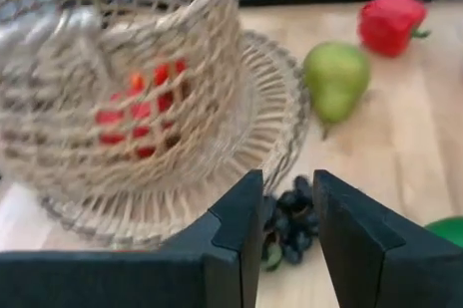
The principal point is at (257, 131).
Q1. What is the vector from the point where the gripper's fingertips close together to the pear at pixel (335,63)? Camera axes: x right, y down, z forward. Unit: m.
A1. (0.078, -0.096, 0.252)

